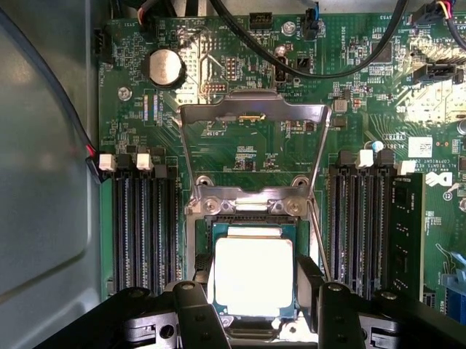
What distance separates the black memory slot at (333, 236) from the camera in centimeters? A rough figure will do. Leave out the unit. 16
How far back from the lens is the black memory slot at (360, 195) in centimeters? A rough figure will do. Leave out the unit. 16
